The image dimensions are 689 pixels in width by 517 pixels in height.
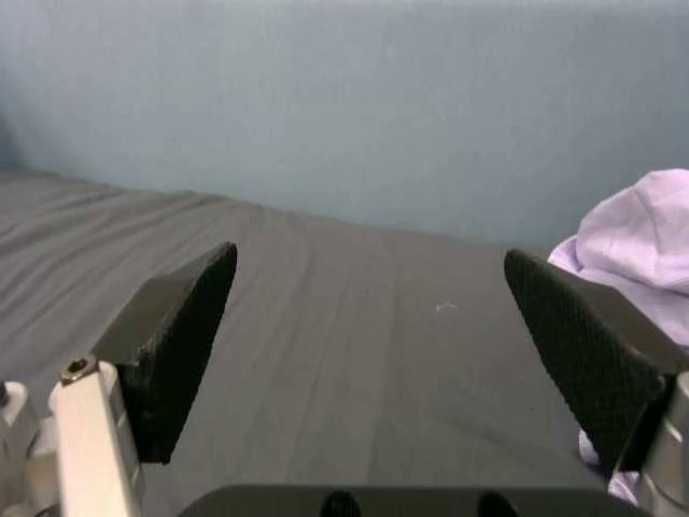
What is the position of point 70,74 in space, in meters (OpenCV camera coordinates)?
(-0.562, -0.289, 0.717)

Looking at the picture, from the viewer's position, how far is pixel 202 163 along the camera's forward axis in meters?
0.716

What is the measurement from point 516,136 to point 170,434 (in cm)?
63.8

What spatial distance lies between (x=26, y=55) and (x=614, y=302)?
1021 mm

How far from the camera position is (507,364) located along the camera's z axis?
0.365m

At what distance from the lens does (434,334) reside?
394 millimetres

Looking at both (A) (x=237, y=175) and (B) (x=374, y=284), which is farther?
(A) (x=237, y=175)

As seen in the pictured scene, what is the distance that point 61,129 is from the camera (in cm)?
75.9

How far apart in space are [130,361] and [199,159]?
0.706 m

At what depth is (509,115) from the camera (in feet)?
1.915

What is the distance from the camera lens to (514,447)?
0.297 m

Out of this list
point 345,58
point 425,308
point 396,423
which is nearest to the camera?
point 396,423

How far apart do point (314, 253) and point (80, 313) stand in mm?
290

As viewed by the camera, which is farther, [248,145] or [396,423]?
[248,145]

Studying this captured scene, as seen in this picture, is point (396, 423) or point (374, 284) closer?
point (396, 423)

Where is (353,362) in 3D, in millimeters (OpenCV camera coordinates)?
(13, 78, 357)

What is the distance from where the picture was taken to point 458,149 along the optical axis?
2.021 feet

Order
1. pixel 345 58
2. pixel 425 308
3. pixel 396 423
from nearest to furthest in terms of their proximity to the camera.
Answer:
pixel 396 423 < pixel 425 308 < pixel 345 58

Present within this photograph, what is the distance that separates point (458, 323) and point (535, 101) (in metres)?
0.350

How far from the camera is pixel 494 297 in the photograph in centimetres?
45.3

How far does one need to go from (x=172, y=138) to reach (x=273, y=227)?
314 mm

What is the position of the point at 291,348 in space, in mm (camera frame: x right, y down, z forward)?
(-53, 70, 368)

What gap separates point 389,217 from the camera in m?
0.677
